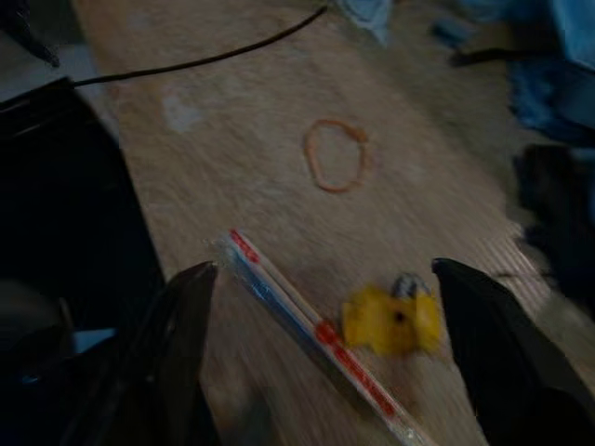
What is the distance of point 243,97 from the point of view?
23.7 cm

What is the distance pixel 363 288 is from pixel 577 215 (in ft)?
0.379

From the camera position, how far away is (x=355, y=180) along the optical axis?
206mm

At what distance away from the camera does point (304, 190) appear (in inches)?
7.85

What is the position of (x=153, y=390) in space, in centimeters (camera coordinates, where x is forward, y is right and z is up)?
(6.4, -2.5, -3.0)

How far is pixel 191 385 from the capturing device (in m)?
0.084

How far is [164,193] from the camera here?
0.191 meters

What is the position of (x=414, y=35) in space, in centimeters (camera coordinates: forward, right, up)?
(27.5, 8.5, 13.3)

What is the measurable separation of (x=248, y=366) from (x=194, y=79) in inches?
7.14

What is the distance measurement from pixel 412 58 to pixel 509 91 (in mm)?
69

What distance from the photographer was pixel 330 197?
199mm

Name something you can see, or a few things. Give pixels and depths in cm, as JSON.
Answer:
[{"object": "long paper-and-plastic chopstick wrapper", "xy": [307, 330], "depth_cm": 15.5}]

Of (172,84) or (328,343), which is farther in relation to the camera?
(172,84)

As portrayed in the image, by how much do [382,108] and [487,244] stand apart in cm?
10.8

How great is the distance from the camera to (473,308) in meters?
0.086

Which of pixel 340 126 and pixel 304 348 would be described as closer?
pixel 304 348

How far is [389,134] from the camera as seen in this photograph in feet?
0.752
